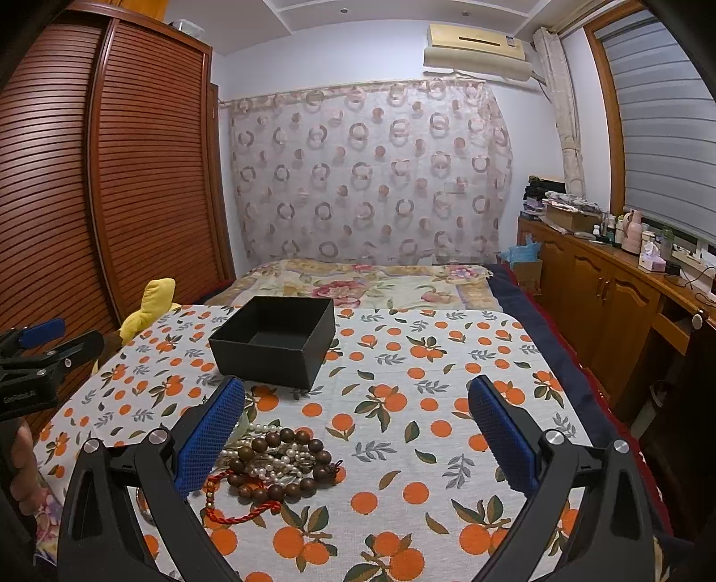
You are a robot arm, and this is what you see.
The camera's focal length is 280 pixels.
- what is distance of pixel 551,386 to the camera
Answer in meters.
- Its depth is about 0.263 m.
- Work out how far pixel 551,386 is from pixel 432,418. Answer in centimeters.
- Roughly 16.2 cm.
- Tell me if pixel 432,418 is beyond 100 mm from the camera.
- Yes
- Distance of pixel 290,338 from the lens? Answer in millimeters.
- Close to 401 mm.
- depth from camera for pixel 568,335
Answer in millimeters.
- The camera is 1320 mm from pixel 568,335.
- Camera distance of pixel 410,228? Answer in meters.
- Maybe 2.126 m.
